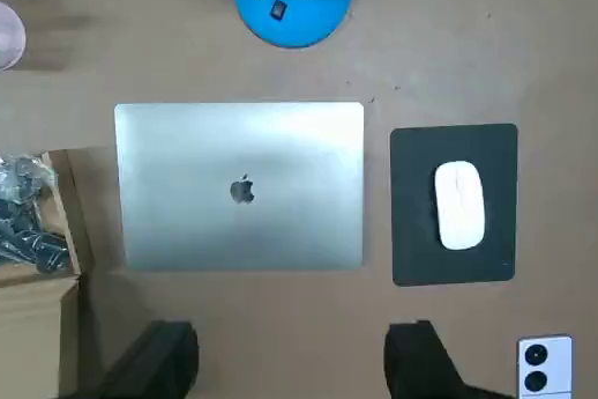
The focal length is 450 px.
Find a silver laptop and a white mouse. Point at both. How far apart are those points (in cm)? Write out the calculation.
Silver laptop: at (241, 186), depth ≈ 56.0 cm
White mouse: at (458, 206), depth ≈ 55.1 cm
Gap across the image ≈ 27.0 cm
Depth gap = 56.0 − 55.1 = 0.9 cm
Total distance = √(gap across the image² + depth gap²) = √(27.0² + 0.9²) = 27.0 cm
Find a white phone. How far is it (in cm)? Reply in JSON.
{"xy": [545, 376], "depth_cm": 61.3}
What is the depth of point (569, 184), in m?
0.575
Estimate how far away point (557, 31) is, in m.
0.546
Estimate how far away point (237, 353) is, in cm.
60.0
